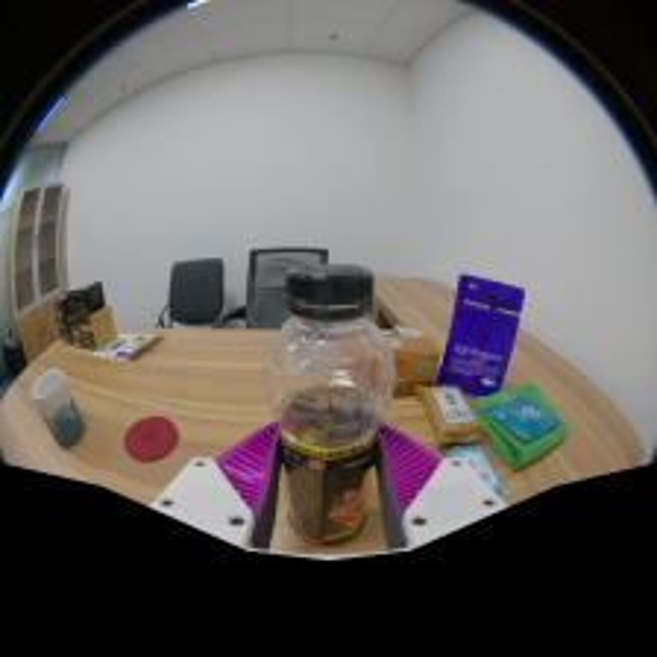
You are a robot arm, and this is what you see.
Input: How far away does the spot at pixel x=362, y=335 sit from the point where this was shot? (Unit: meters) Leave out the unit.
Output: 0.098
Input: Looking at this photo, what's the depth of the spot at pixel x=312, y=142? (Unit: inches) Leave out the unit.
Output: 52.5
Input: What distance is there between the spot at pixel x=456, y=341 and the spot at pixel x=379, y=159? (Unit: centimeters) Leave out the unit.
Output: 152.1
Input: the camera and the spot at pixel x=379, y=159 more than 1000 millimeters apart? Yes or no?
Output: yes
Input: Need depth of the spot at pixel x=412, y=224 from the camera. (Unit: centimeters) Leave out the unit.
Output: 157.8
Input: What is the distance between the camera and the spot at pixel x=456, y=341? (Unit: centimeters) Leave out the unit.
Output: 39.3
